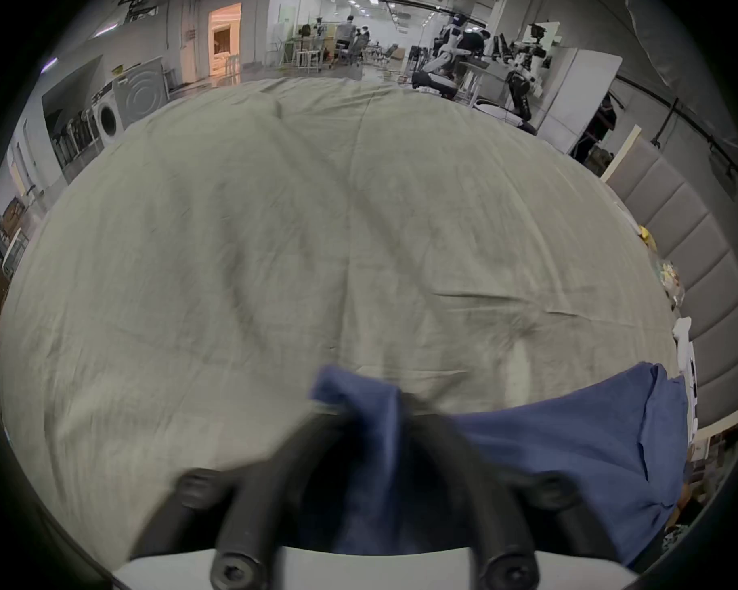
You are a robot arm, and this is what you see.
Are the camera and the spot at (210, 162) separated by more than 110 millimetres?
Yes

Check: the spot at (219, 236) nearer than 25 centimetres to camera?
Yes

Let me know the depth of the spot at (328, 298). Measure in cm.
11.9 centimetres

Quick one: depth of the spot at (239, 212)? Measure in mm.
141 millimetres

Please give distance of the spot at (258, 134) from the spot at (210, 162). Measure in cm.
7.2 centimetres

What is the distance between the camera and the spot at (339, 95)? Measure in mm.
333 millimetres

